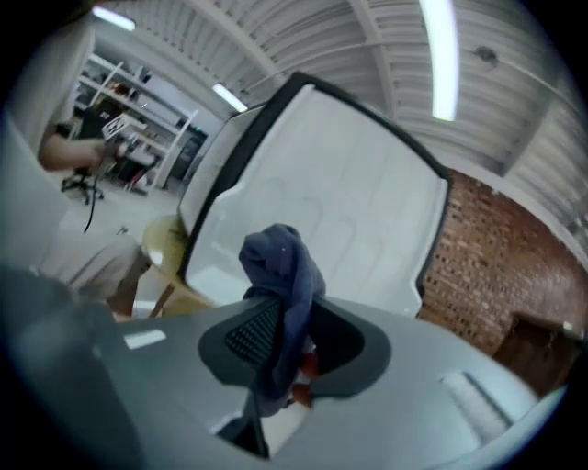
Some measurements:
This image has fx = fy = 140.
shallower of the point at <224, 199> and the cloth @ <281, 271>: The cloth @ <281, 271>
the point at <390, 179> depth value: 19.2 cm
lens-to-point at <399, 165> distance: 19.0 cm
